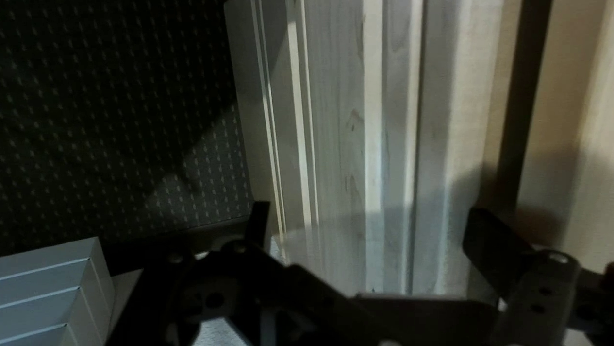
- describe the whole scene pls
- Light wood-grain panels with vertical grooves fill the middle and right of the view, with a dark surface covered in small light dashes on the left. A pale grey box-like object with horizontal lines sits in the lower left corner. Black gripper parts run along the bottom and cast shadows on the wood.
- hey which is further back, the point at pixel <461, 120> or the point at pixel <567, 111>
- The point at pixel <461, 120>.
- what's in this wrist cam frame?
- A close view of pale wood-grain panels with vertical grooves beside a dark patterned surface, with black gripper fingers in the foreground.
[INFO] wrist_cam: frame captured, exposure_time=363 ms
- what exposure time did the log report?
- 363 ms
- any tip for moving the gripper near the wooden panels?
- Go slowly and avoid scraping the wood.
